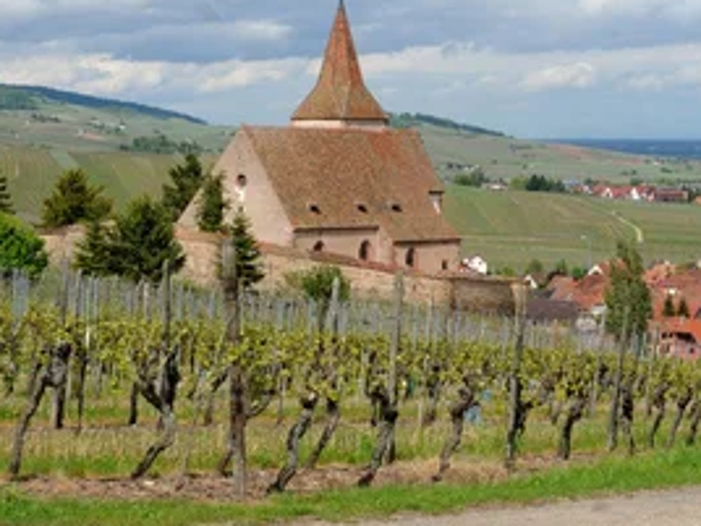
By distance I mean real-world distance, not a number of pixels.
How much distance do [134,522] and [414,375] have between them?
1459cm

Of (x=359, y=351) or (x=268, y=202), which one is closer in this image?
(x=359, y=351)

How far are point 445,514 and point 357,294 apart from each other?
53873mm

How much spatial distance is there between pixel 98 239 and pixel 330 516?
50015 millimetres

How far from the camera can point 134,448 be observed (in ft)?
64.5

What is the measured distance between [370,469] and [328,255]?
54.1 metres

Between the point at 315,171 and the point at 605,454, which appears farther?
the point at 315,171

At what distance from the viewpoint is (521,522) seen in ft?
51.7

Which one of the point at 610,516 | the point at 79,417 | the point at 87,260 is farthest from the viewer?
the point at 87,260

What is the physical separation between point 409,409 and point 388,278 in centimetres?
3837

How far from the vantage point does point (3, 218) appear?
2665 inches

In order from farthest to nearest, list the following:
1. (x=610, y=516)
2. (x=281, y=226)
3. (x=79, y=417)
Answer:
1. (x=281, y=226)
2. (x=79, y=417)
3. (x=610, y=516)

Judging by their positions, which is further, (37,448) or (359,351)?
(359,351)

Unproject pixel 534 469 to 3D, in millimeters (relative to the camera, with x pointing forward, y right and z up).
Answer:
(21634, 2481, -2788)

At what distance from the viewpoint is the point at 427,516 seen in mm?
15998

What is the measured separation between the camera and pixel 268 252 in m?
73.6

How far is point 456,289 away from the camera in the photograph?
232 feet

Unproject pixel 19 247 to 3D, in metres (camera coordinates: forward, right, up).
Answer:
(67.29, -14.10, 0.67)

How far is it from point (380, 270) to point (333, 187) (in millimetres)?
9443

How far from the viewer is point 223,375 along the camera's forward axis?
24.5m

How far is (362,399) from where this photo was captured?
3286cm

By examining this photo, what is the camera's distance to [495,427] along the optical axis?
27407mm

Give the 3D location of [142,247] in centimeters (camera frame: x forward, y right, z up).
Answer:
(6322, -829, 63)
